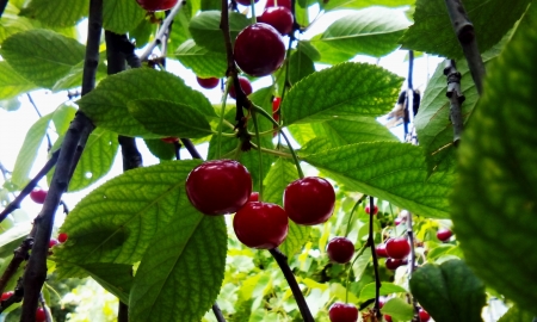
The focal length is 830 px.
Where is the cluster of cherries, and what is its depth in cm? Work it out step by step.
Location: (247, 206)
Opposite edges: (186, 189), (329, 216)
Size in pixels = sqrt((329 - 186)**2 + (216 - 189)**2) = 146 px
Real size ~ 5.1 cm
Distance = focal length * real size / size in pixels = 830 * 5.1 / 146 = 29.0 cm
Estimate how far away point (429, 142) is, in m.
0.27
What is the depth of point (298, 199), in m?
0.29
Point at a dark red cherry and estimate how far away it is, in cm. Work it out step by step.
Location: (259, 50)
Opposite edges: (258, 76), (260, 23)
Size in pixels = sqrt((260 - 258)**2 + (76 - 23)**2) = 53 px
Real size ~ 1.9 cm
Distance = focal length * real size / size in pixels = 830 * 1.9 / 53 = 29.8 cm
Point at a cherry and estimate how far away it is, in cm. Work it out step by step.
Location: (218, 186)
Opposite edges: (186, 191), (251, 181)
Size in pixels = sqrt((251 - 186)**2 + (191 - 181)**2) = 66 px
Real size ~ 2.2 cm
Distance = focal length * real size / size in pixels = 830 * 2.2 / 66 = 27.7 cm
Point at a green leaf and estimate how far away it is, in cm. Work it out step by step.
Location: (123, 217)
Opposite edges: (57, 265), (199, 161)
Size in pixels = sqrt((199 - 57)**2 + (265 - 161)**2) = 176 px
Real size ~ 6.6 cm
Distance = focal length * real size / size in pixels = 830 * 6.6 / 176 = 31.1 cm
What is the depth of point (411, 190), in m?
0.29
